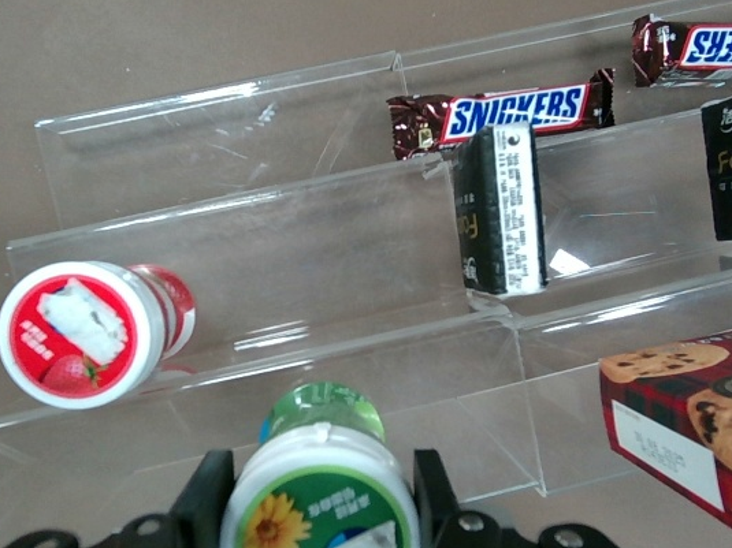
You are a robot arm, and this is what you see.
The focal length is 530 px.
**Question:** Straight-line distance, the point at column 6, row 133 to the green-and-yellow flower label located at column 320, row 524 in cm? Roughly is fine. Tell me briefly.
**Answer:** Looks like 35 cm.

**Question:** Find the distance between the point at column 6, row 133 and the camera. Answer in cm. Roughly is fine. Tell me briefly.
**Answer:** 35 cm from the camera.

**Question:** Compared with the green-and-yellow flower label located at column 320, row 524, is the point at column 446, row 97 closer to the camera?
**Answer:** No.

**Question:** How far is the point at column 433, row 26 away from the point at column 211, row 443 in cm? Roughly is fine. Tell me briefly.
**Answer:** They're about 31 cm apart.

**Question:** is the point at column 318, row 403 closer than 10 cm to the camera
**Answer:** No.

**Question:** Of the two, the point at column 80, row 14 and the point at column 356, row 375, which one is farther back? Tell me briefly.
**Answer:** The point at column 80, row 14.

**Question:** How far does the point at column 433, row 26 lie from the point of view of this shot in cm? Roughly is fine. Tell me briefly.
**Answer:** That's 37 cm.

**Question:** What distance separates the point at column 211, row 443 from the camera in cm? Roughly is fine. Tell me briefly.
**Answer:** Roughly 25 cm.

